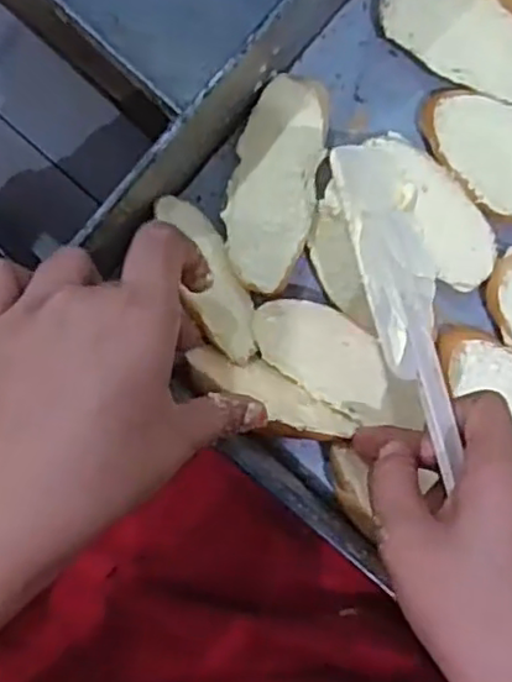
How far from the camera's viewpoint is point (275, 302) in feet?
1.185

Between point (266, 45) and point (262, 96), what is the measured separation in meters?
0.035

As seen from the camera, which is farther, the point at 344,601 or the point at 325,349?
the point at 344,601

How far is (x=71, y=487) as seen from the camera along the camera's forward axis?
233 mm

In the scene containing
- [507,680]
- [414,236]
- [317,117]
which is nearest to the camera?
[507,680]

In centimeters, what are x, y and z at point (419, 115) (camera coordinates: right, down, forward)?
(8.3, -11.4, 37.8)

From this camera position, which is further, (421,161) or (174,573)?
(174,573)

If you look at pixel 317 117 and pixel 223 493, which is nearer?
pixel 317 117

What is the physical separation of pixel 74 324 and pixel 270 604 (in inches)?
8.61

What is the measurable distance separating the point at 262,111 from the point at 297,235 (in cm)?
6.3

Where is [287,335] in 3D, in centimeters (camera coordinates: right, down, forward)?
(1.6, -0.3, 36.3)

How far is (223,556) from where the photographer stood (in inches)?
16.34

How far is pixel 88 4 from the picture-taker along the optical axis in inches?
15.49

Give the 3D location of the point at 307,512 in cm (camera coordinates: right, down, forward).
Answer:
(2.3, 7.5, 32.5)

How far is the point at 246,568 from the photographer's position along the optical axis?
1.345ft

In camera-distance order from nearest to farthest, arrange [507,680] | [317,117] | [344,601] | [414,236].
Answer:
[507,680]
[414,236]
[317,117]
[344,601]

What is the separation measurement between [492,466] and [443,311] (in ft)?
0.410

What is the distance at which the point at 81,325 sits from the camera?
259 mm

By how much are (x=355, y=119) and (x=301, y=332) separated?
11.4cm

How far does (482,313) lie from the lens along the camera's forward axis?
1.267 feet

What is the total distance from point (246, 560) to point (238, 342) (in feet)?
0.435

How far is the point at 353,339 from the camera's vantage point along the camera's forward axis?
35.8 centimetres

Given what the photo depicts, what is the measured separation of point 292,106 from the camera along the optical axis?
36.2cm
